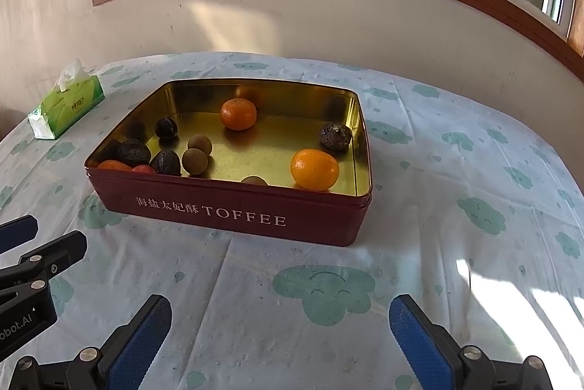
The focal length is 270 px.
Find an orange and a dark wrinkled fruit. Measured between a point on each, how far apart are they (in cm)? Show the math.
Orange: at (315, 170), depth ≈ 20.8 cm
Dark wrinkled fruit: at (166, 162), depth ≈ 21.2 cm
Difference in the image plane ≈ 12.7 cm
Depth difference = 21.2 - 20.8 = 0.4 cm
Straight-line distance = √(difference in the image plane² + depth difference²) = √(12.7² + 0.4²) = 12.7 cm
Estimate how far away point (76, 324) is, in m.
0.144
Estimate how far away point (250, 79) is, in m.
0.275
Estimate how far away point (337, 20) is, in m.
0.475
